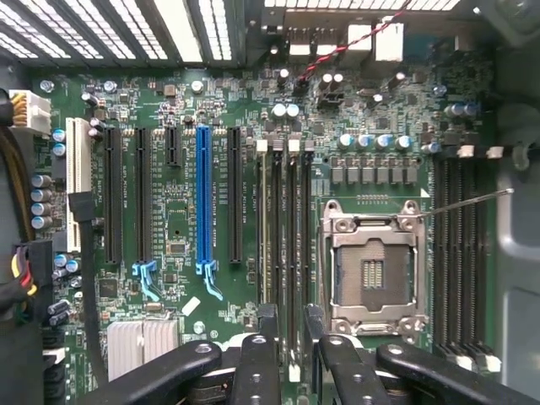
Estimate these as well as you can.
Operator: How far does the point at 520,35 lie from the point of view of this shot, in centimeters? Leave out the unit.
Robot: 18.0
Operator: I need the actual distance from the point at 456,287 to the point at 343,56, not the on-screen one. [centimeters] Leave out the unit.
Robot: 17.8
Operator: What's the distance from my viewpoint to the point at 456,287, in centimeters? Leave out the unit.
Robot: 23.4
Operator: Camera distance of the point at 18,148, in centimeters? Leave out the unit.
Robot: 20.6
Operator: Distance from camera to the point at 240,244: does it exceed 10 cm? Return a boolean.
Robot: true
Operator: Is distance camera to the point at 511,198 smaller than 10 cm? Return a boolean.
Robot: false
